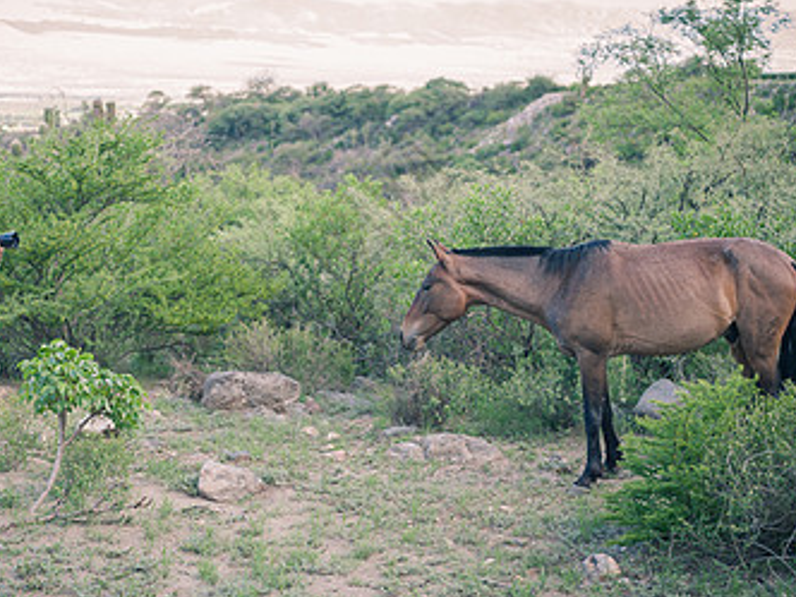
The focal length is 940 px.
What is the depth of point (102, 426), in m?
8.207
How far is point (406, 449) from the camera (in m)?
8.297
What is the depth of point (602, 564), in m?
5.512
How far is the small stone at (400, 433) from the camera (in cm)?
909.4
